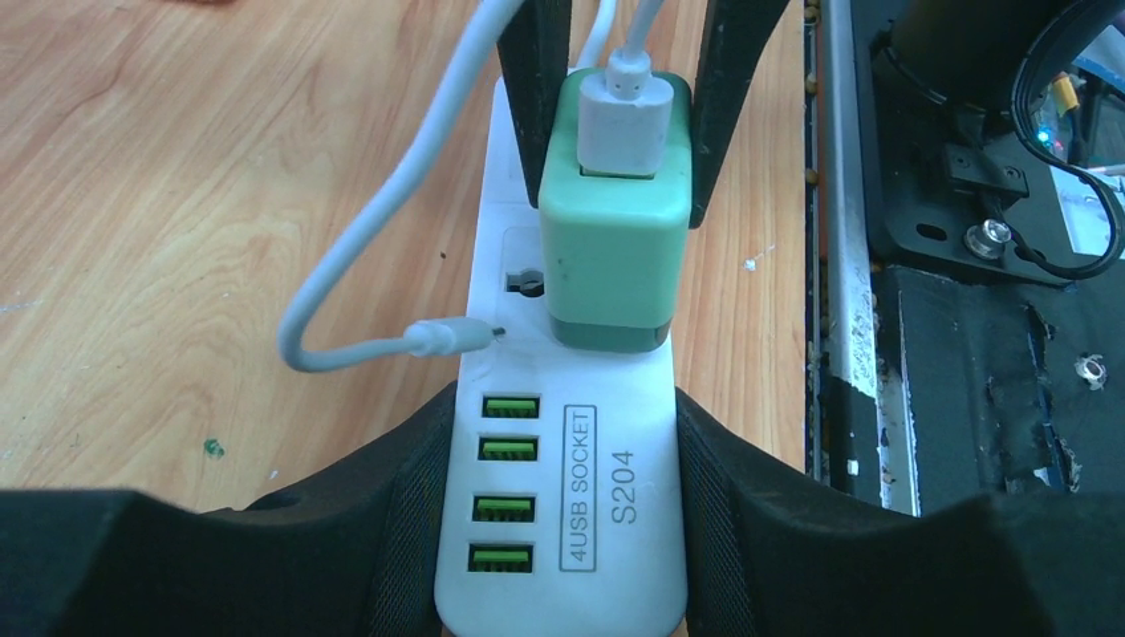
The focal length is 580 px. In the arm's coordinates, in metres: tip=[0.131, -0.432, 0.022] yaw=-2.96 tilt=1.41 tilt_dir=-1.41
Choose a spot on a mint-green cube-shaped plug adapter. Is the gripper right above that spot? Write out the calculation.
Mint-green cube-shaped plug adapter: pixel (610, 218)
Where the gripper would land: (569, 395)
Offset right in the image ≈ 0.000 m
Offset up in the image ≈ 0.001 m
Image right, in the arm's axes = (cos(yaw), sin(yaw)) = (cos(-2.96), sin(-2.96)) = (-0.984, -0.181)
Image up, in the arm's axes = (-sin(yaw), cos(yaw)) = (0.181, -0.984)
Move = offset right * image right + offset up * image up = 0.000 * (-0.984, -0.181) + 0.001 * (0.181, -0.984) = (0.000, -0.001) m
New position = tip + move = (0.131, -0.432) + (0.000, -0.001) = (0.131, -0.433) m
Distance to move = sqrt(0.000^2 + (-0.001)^2) = 0.001 m
Lined up (within 0.02 m)? 0.001 < 0.02, so yes
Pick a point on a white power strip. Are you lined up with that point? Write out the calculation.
White power strip: pixel (584, 576)
Where the gripper would land: (569, 395)
Offset right in the image ≈ 0.002 m
Offset up in the image ≈ -0.046 m
Image right, in the arm's axes = (cos(yaw), sin(yaw)) = (cos(-2.96), sin(-2.96)) = (-0.984, -0.181)
Image up, in the arm's axes = (-sin(yaw), cos(yaw)) = (0.181, -0.984)
Move = offset right * image right + offset up * image up = 0.002 * (-0.984, -0.181) + (-0.046) * (0.181, -0.984) = (-0.010, 0.045) m
New position = tip + move = (0.131, -0.432) + (-0.010, 0.045) = (0.121, -0.387) m
Distance to move = sqrt((-0.010)^2 + 0.045^2) = 0.046 m
Lined up (within 0.02 m)? 0.046 >= 0.02, so no
